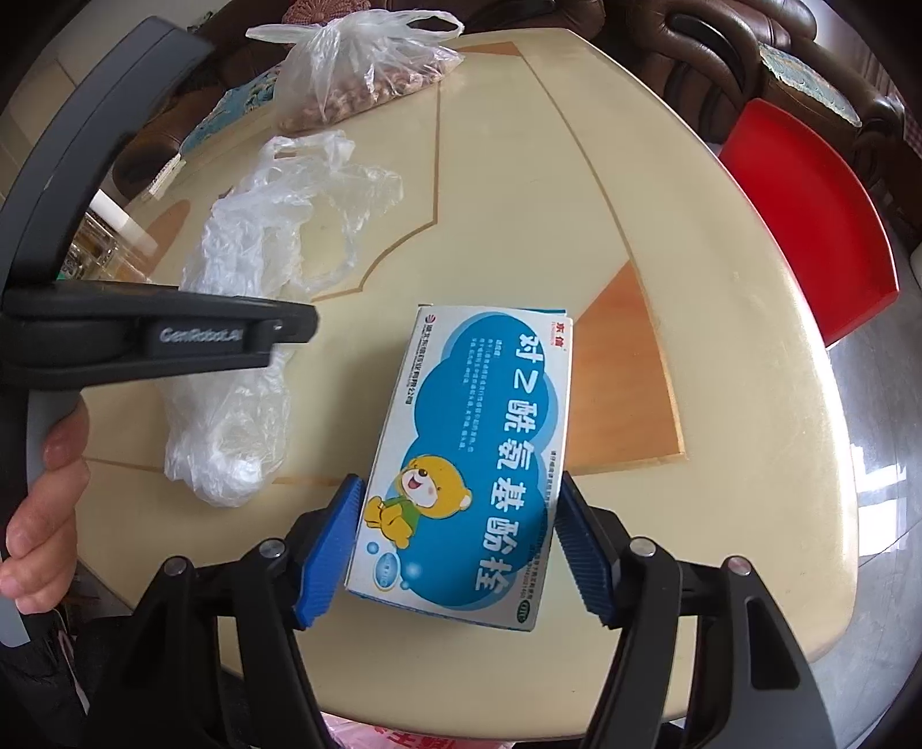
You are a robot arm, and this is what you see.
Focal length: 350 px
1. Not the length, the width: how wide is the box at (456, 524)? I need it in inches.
~2.3 inches
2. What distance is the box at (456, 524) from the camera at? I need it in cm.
~10.1 centimeters
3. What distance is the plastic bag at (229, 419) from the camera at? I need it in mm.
~123 millimeters
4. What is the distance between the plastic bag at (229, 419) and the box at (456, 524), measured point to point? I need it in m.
~0.100 meters
